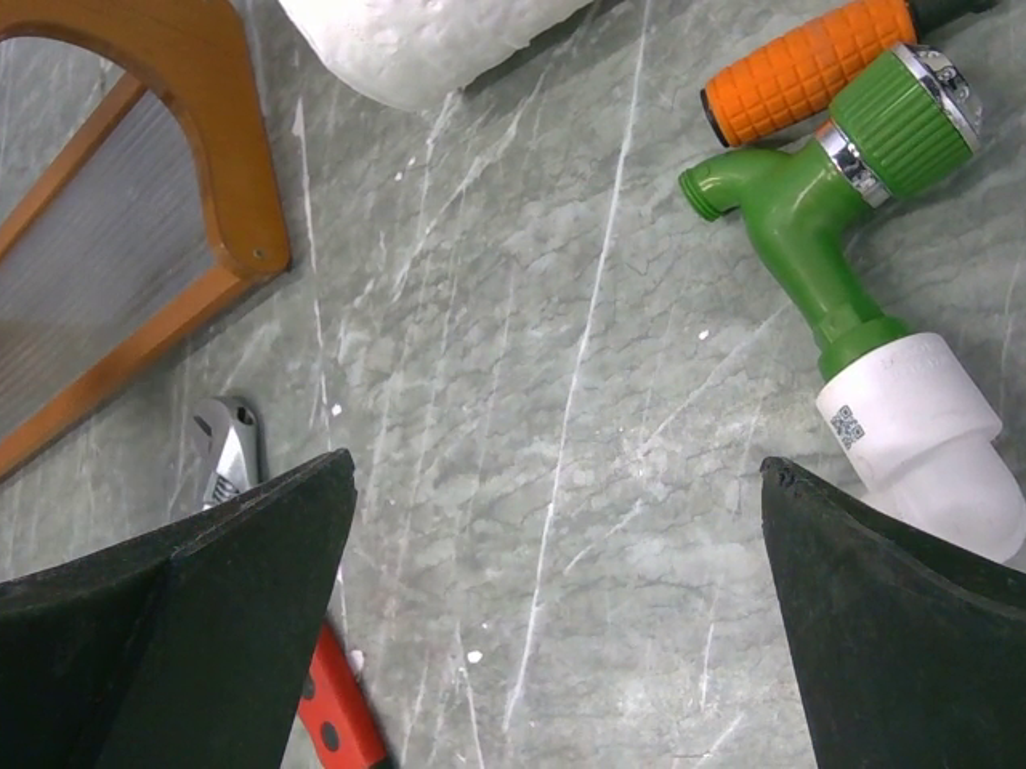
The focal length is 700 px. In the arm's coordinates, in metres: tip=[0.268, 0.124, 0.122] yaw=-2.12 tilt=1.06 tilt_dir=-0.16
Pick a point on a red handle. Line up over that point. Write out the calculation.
Red handle: at (332, 708)
Spot straight below the gripper: (745, 454)
Gap right in the picture: about -0.200 m
Gap up in the picture: about -0.126 m
Picture right, in the arm's axes = (cos(yaw), sin(yaw)) = (cos(-2.12), sin(-2.12)) = (-0.522, -0.853)
Picture up, in the arm's axes = (-sin(yaw), cos(yaw)) = (0.853, -0.522)
Move = gap right * picture right + gap up * picture up = -0.200 * (-0.522, -0.853) + (-0.126) * (0.853, -0.522) = (-0.003, 0.236) m
Target = tip + move = (0.268, 0.124) + (-0.003, 0.236) = (0.265, 0.360) m
Length of the move = sqrt((-0.003)^2 + 0.236^2) = 0.236 m
Lined up already (within 0.02 m)? 0.236 >= 0.02, so no
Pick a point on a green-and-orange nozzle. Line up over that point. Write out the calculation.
Green-and-orange nozzle: at (893, 143)
Spot straight below the gripper: (745, 454)
Gap right in the picture: about 0.057 m
Gap up in the picture: about 0.085 m
Picture right, in the arm's axes = (cos(yaw), sin(yaw)) = (cos(-2.12), sin(-2.12)) = (-0.522, -0.853)
Picture up, in the arm's axes = (-sin(yaw), cos(yaw)) = (0.853, -0.522)
Move = gap right * picture right + gap up * picture up = 0.057 * (-0.522, -0.853) + 0.085 * (0.853, -0.522) = (0.043, -0.093) m
Target = tip + move = (0.268, 0.124) + (0.043, -0.093) = (0.311, 0.031) m
Length of the move = sqrt(0.043^2 + (-0.093)^2) = 0.102 m
Lined up already (within 0.02 m)? 0.102 >= 0.02, so no
